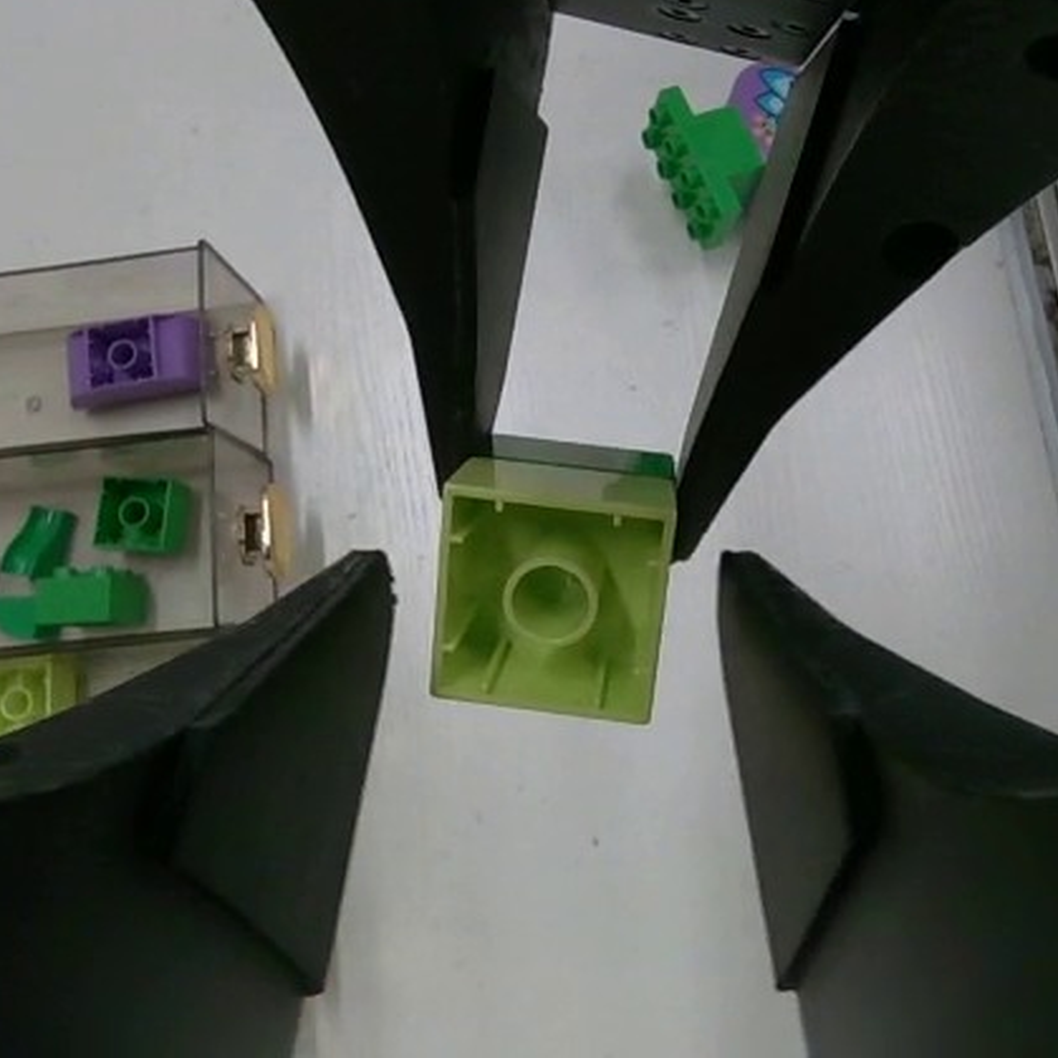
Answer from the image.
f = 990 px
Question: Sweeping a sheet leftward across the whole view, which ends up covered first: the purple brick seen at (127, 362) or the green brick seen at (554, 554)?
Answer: The green brick

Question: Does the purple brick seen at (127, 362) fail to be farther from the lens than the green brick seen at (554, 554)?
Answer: No

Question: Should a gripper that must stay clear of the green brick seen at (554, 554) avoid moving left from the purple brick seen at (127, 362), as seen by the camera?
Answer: No

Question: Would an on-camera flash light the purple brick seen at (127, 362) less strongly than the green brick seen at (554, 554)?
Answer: Yes

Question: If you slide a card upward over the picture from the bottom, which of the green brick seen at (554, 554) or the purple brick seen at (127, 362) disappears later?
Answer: The purple brick

